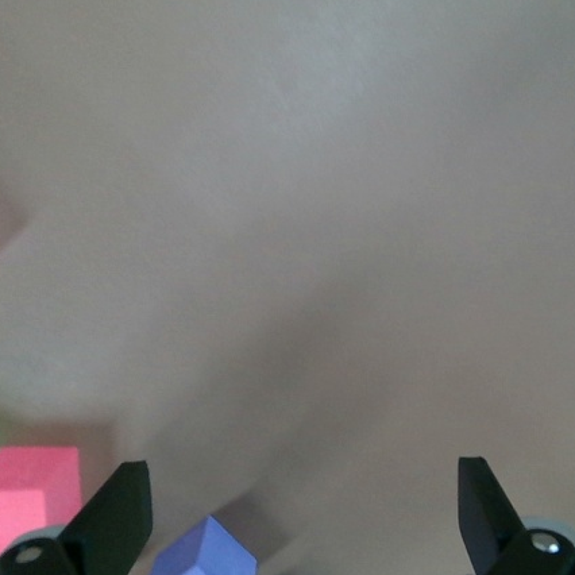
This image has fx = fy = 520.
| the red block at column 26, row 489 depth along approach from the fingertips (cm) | 18.7 |
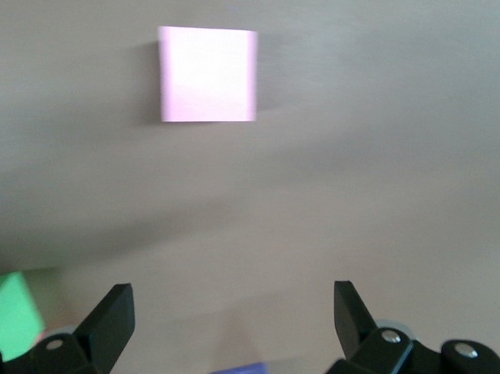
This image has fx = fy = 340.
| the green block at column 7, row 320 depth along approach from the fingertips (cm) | 8.5 |
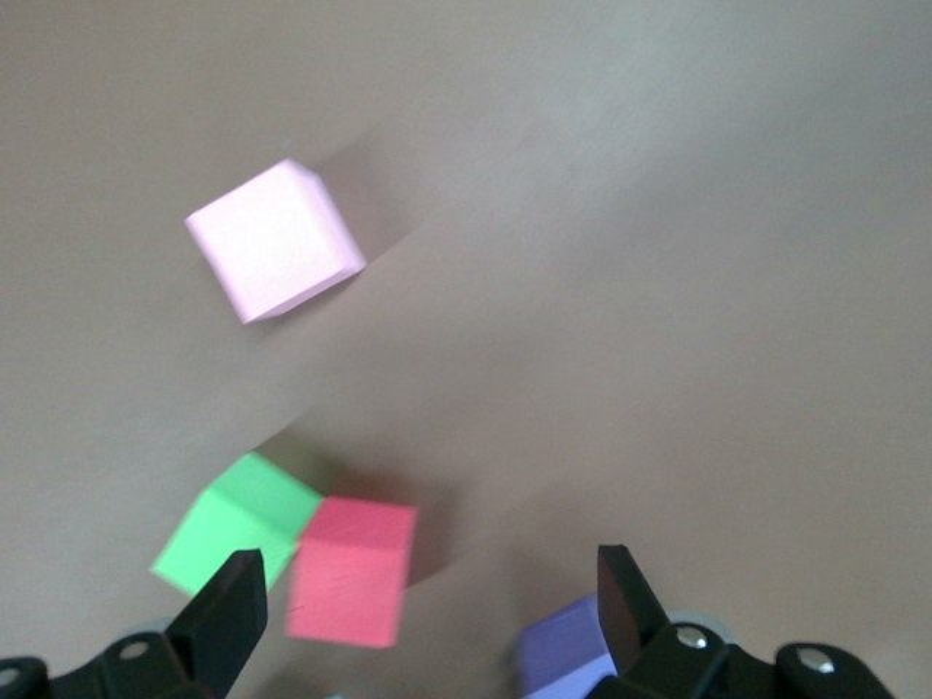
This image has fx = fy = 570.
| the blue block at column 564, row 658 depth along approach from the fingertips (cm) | 16.1 |
